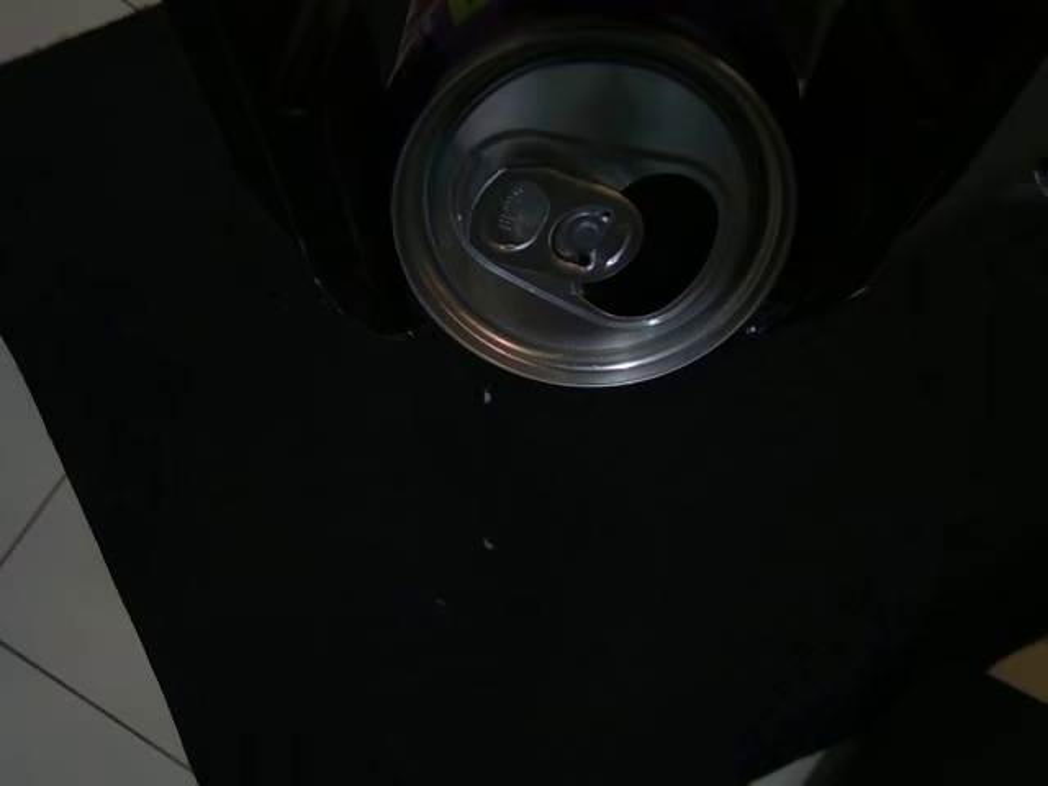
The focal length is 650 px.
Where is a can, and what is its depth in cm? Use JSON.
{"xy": [595, 189], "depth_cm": 8.0}
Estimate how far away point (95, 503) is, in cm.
62.4
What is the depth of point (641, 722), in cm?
60.7
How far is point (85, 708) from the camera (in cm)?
64.9
